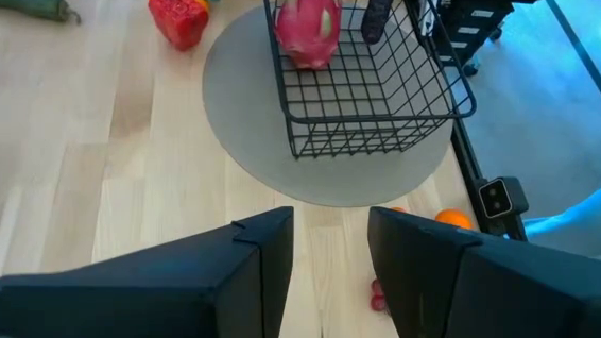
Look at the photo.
How far apart are the surface at <80, 235> and the surface at <210, 138> in real space, point to point?
Looks like 7.2 inches.
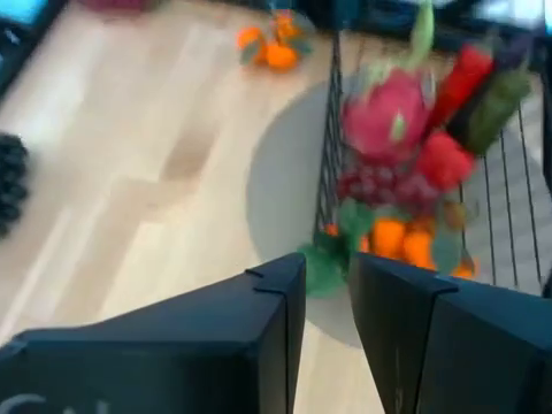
How far apart are the surface at <330, 286> and the surface at <24, 63> in real space, point to point?
Looks like 21.3 inches.
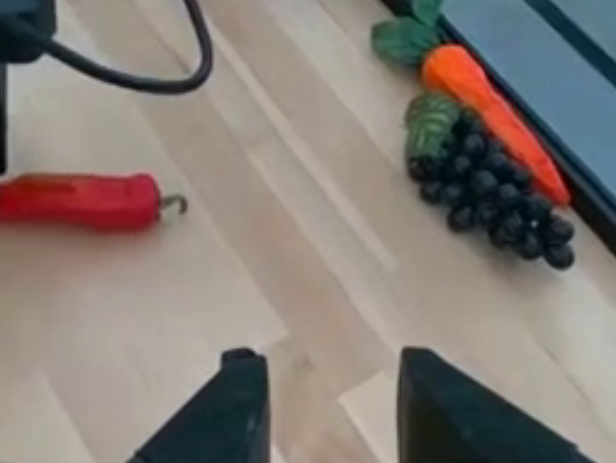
How far apart are the surface at <558, 25> and the surface at <69, 349> in real space, point to point?
Looks like 82.3 inches.
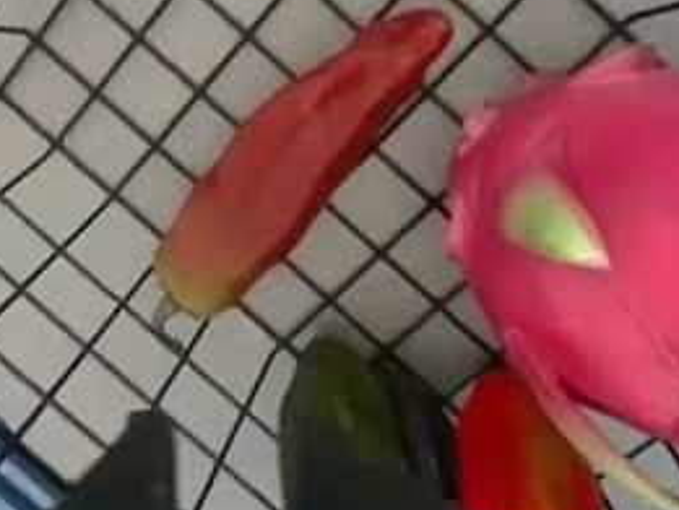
How far apart are the surface at <492, 40> and the surface at <165, 305> in real space, point to point?
Looks like 5.7 inches.
